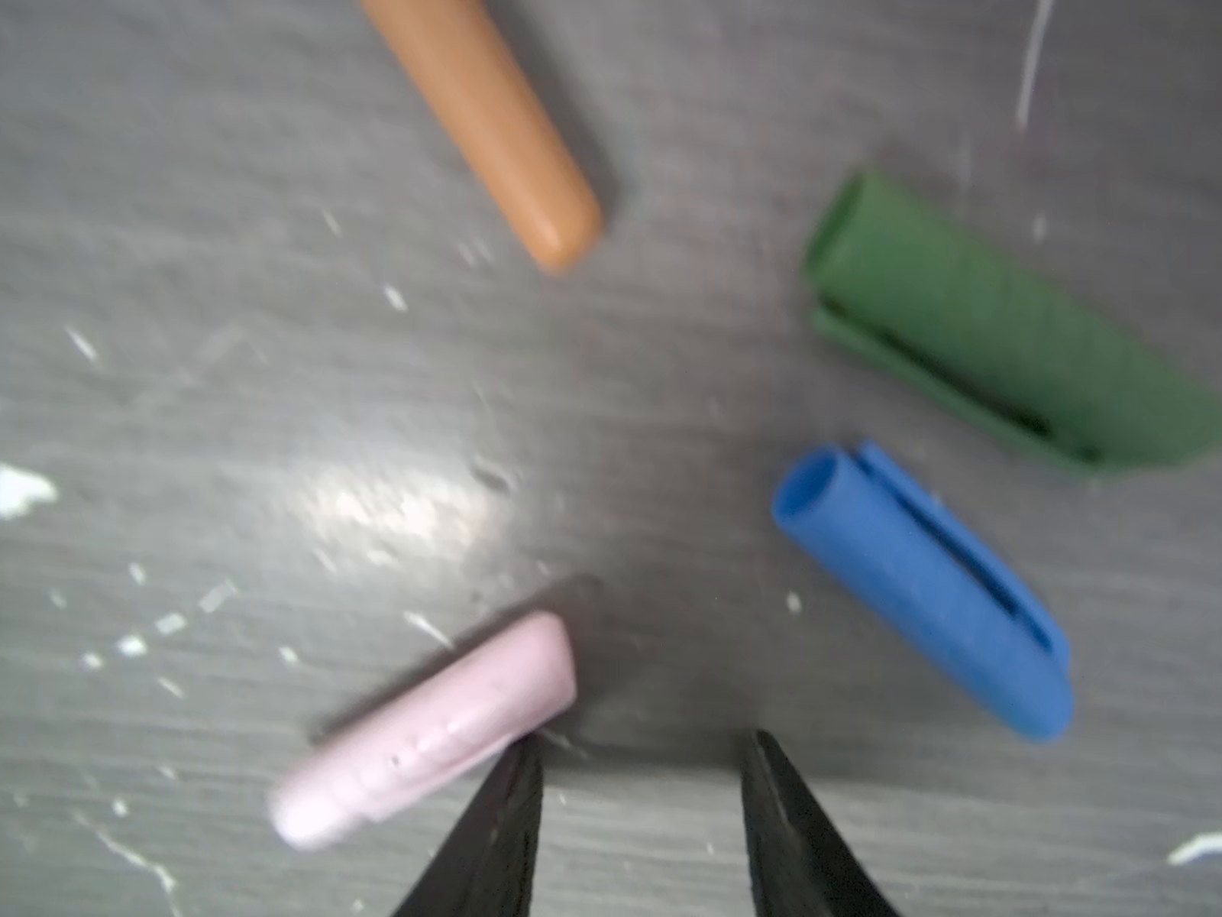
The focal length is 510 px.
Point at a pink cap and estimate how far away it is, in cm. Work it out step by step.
Position in the image: (428, 730)
Opposite edges: (400, 694), (453, 780)
Apparent span = sqrt((453 - 400)^2 + (780 - 694)^2) = 101 px
True span ≈ 1.7 cm
Distance = focal length * true span / apparent span = 510 * 1.7 / 101 = 8.6 cm
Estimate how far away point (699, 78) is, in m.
0.06
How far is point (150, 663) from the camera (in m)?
0.09
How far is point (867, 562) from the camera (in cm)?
7.1
